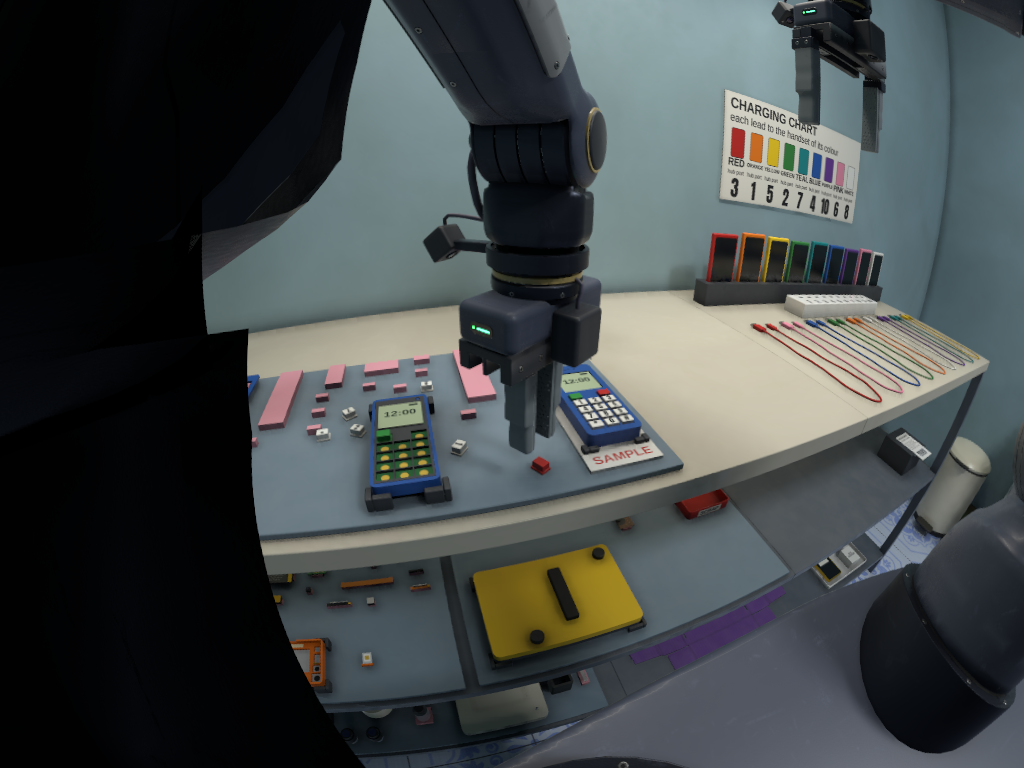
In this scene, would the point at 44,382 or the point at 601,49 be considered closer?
the point at 44,382

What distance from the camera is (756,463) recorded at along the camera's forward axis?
0.386 meters

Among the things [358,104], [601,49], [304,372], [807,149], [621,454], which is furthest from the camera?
[807,149]

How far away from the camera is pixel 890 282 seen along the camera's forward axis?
112.8cm

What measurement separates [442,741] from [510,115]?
1.028 m

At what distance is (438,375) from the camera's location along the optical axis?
528 millimetres

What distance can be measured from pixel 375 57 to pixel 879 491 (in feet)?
4.823

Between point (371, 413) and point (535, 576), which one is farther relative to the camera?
point (535, 576)

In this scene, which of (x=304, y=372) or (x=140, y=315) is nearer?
(x=140, y=315)

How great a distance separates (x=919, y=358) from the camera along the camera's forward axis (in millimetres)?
612

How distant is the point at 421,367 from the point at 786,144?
1.011 metres

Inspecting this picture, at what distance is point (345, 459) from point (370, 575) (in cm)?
41.2

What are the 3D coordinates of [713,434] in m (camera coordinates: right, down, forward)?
(0.218, 0.055, 0.423)

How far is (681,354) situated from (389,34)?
71.7 centimetres

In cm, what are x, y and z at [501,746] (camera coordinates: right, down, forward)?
(-2.4, 84.3, 73.5)

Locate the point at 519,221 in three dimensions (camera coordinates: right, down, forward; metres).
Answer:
(0.004, -0.097, 0.241)

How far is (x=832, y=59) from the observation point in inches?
9.71

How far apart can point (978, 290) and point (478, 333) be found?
2.129m

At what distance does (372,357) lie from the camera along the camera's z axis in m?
0.596

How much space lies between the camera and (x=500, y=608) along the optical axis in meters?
0.597

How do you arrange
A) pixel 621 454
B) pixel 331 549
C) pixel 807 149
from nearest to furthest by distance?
pixel 331 549
pixel 621 454
pixel 807 149

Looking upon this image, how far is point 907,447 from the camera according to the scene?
0.816 metres

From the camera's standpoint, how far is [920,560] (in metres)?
0.997
